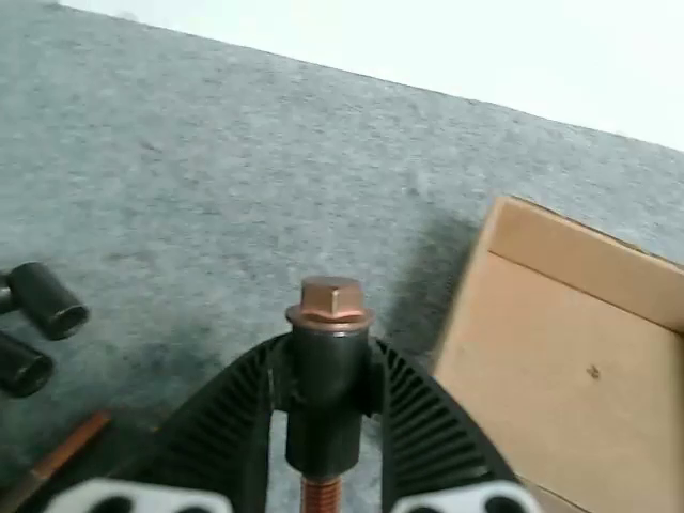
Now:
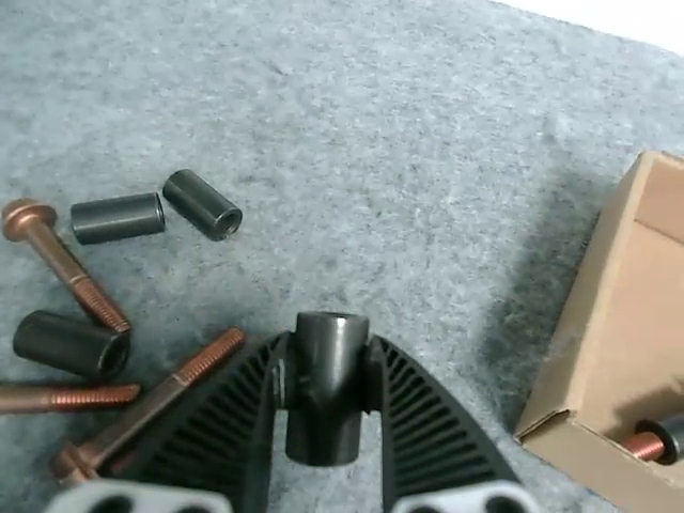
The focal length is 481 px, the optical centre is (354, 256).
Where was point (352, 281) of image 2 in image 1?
[227, 345]
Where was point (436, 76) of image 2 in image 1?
[307, 143]
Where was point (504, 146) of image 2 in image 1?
[373, 202]
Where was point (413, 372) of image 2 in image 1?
on the gripper
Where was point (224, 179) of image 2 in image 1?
[92, 257]
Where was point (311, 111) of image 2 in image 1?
[185, 184]
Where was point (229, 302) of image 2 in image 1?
[95, 384]
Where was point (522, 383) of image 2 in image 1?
hidden
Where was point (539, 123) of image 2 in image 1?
[403, 179]
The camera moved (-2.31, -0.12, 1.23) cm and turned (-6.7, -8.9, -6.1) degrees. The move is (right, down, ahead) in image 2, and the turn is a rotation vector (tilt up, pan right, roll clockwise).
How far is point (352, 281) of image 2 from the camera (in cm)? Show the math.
Same point in image 1: (227, 345)
Lens distortion: small
Without the rotation = (227, 345) rotated by (6.7, 8.9, 6.1) degrees = (300, 277)
Parallax in x = 300 − 352 = -52 px
Pixels from centre = 300 − 354 = -54 px
Depth = (focal length × move right − pixels from centre × move ahead) ÷ parallax = (481 × (-2.31) − (-54) × 1.23) ÷ (-52) = (-1111.11 − (-66.42)) ÷ (-52) = -1044.69 ÷ (-52) = 20.1 cm
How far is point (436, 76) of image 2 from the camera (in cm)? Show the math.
Same point in image 1: (307, 143)
Lens distortion: small
Without the rotation = (307, 143) rotated by (6.7, 8.9, 6.1) degrees = (397, 81)
Parallax in x = 397 − 436 = -39 px
Pixels from centre = 397 − 354 = 43 px
Depth = (focal length × move right − pixels from centre × move ahead) ÷ parallax = (481 × (-2.31) − 43 × 1.23) ÷ (-39) = (-1111.11 − 52.89) ÷ (-39) = -1164 ÷ (-39) = 29.8 cm
